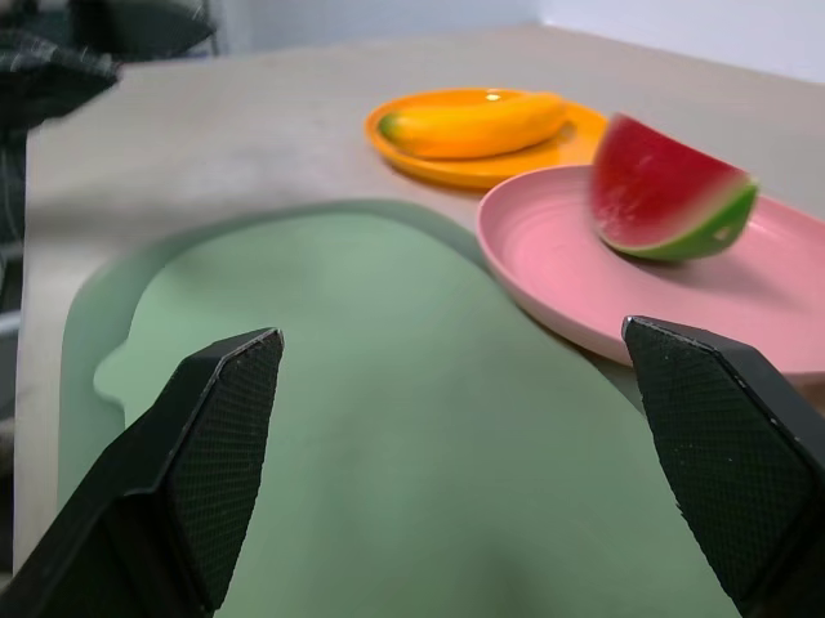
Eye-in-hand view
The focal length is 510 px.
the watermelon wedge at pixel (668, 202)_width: 0.056m
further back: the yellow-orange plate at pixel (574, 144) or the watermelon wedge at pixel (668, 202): the yellow-orange plate
